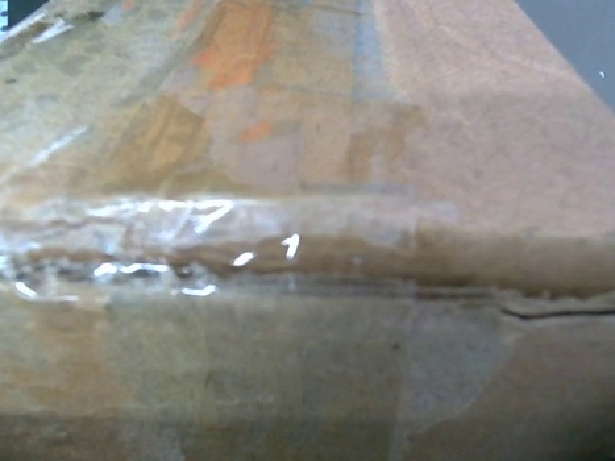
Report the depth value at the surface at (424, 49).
75 millimeters
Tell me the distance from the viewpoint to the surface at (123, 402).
56 millimeters
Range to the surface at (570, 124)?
65 millimeters
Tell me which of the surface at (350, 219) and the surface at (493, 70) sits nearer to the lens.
The surface at (350, 219)
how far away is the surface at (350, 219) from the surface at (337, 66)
28 millimeters
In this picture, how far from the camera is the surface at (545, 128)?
64 millimeters
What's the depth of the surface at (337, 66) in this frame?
69 millimeters
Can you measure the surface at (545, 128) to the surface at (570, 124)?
4 millimeters
